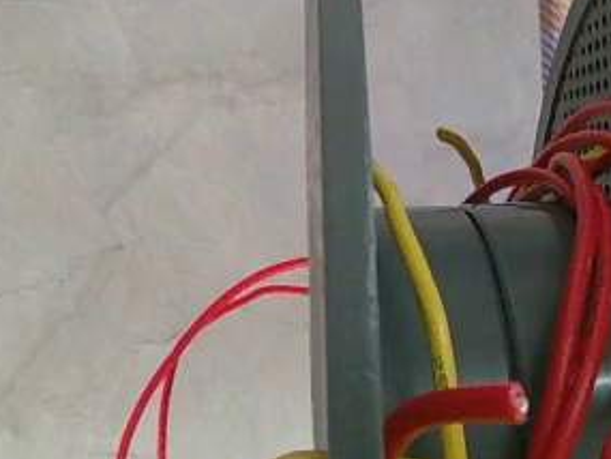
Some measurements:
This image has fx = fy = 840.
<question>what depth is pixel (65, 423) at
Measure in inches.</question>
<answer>It's roughly 14.4 in from the lens.</answer>
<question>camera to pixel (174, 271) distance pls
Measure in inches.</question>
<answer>About 16.4 in.</answer>
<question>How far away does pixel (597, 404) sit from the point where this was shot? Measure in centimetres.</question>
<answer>Roughly 12.6 cm from the viewpoint.</answer>
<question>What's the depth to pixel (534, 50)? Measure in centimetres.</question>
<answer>Looks like 75.5 cm.</answer>
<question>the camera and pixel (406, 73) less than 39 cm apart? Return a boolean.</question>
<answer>false</answer>
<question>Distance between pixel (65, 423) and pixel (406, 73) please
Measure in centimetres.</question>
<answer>They're about 33.8 cm apart.</answer>
